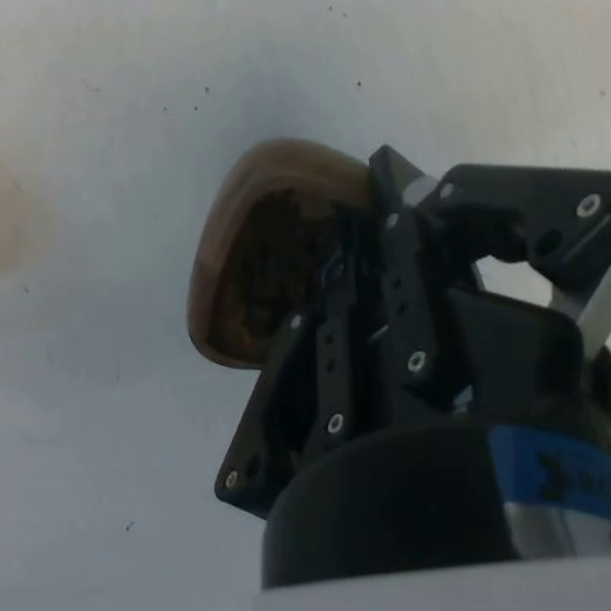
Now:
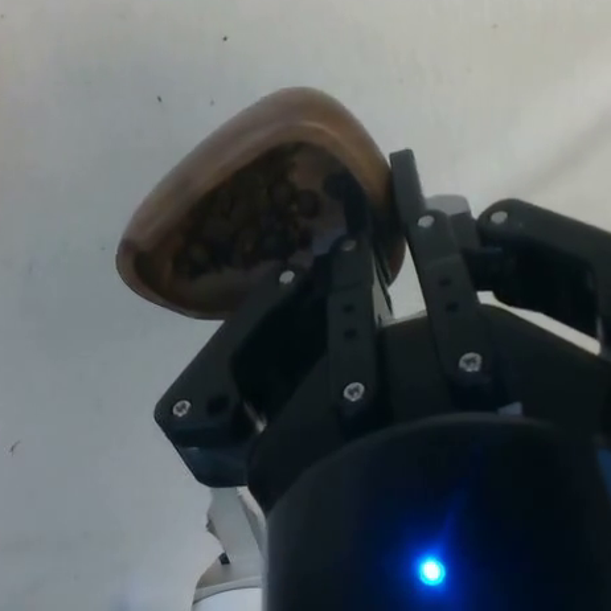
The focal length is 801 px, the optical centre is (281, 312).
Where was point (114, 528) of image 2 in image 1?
[239, 596]
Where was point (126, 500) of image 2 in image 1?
[246, 572]
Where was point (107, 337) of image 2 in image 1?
[204, 431]
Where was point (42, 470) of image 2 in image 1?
[160, 548]
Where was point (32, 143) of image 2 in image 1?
[99, 264]
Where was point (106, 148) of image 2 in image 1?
[174, 262]
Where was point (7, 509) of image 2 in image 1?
[132, 581]
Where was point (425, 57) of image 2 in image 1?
[518, 136]
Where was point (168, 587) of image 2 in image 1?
out of view
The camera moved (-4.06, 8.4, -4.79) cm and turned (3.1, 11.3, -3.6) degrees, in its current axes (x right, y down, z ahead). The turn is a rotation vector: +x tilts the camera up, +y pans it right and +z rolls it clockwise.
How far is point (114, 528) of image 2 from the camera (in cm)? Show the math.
In image 1: (239, 596)
Lens distortion: small
With the camera's turn undone = (239, 596) rotated by (-3.1, -11.3, 3.6) degrees = (54, 648)
Disparity in y = 648 - 528 = 120 px
Pixels from centre = 648 - 312 = 336 px
Depth = (focal length · move down - pixels from centre · move ahead) / disparity = (801 · 8.4 - 336 · (-4.79)) / 120 = (6728.4 - (-1609.44)) / 120 = 8337.84 / 120 = 69.5 cm
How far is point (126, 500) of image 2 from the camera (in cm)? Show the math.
In image 1: (246, 572)
Lens distortion: small
With the camera's turn undone = (246, 572) rotated by (-3.1, -11.3, 3.6) degrees = (63, 622)
Disparity in y = 622 - 500 = 122 px
Pixels from centre = 622 - 312 = 310 px
Depth = (focal length · move down - pixels from centre · move ahead) / disparity = (801 · 8.4 - 310 · (-4.79)) / 122 = (6728.4 - (-1484.9)) / 122 = 8213.3 / 122 = 67.3 cm
